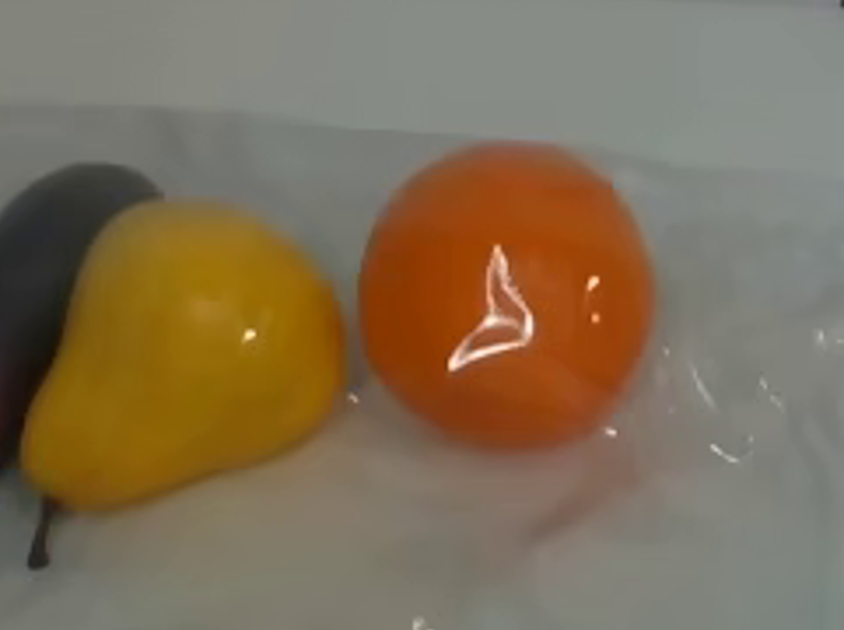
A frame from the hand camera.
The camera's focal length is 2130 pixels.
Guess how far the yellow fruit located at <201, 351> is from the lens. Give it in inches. Around 20.7 in
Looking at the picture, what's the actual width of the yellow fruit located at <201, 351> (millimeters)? Around 67 mm
